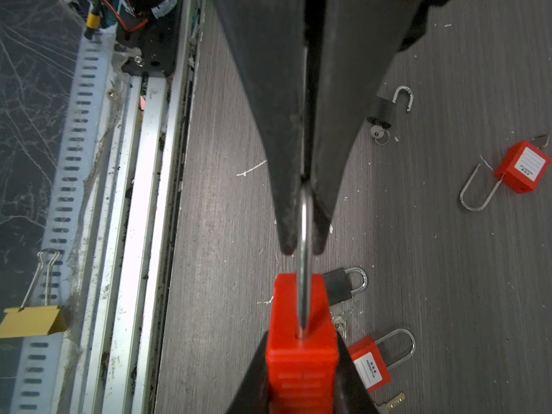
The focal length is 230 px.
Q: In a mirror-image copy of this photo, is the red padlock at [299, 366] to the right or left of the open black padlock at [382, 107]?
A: Right
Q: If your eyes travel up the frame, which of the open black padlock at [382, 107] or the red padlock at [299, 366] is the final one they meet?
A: The open black padlock
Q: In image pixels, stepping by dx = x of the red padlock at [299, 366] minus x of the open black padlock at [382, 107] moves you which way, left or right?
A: Left
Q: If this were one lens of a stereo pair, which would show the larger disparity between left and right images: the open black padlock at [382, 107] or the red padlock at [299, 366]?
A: The red padlock
